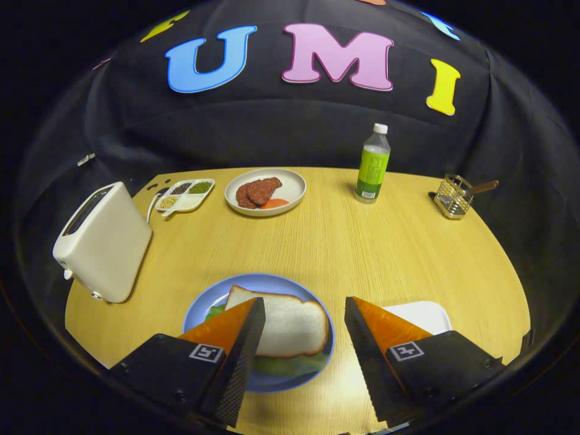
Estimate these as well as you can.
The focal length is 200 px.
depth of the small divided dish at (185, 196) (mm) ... 490
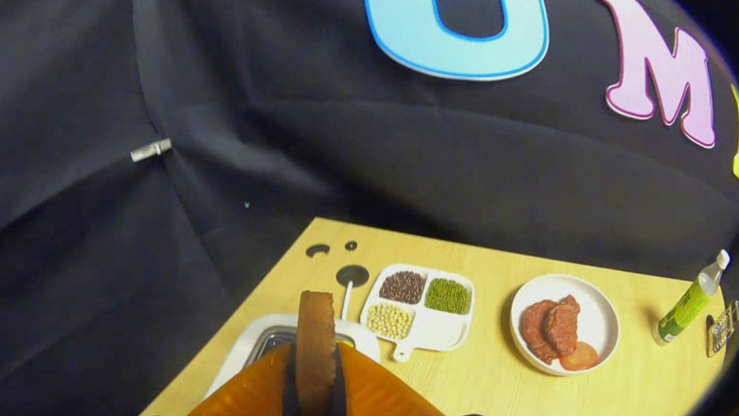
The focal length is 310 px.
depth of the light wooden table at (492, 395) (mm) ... 294
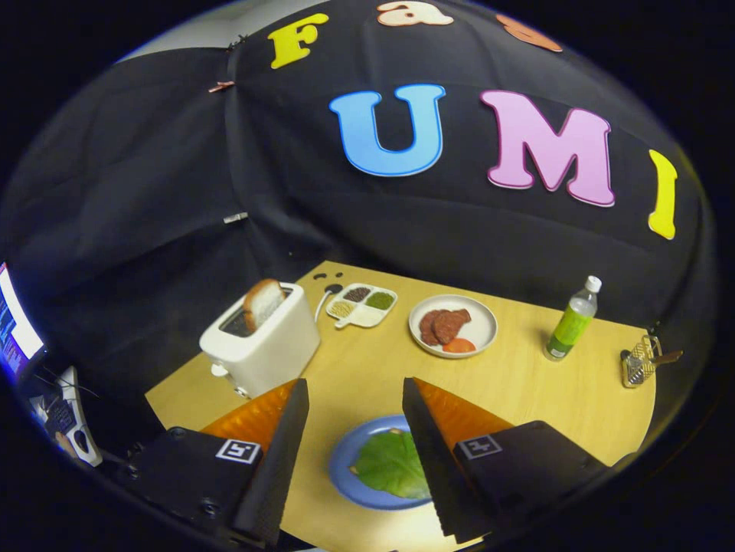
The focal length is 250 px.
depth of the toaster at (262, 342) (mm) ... 332
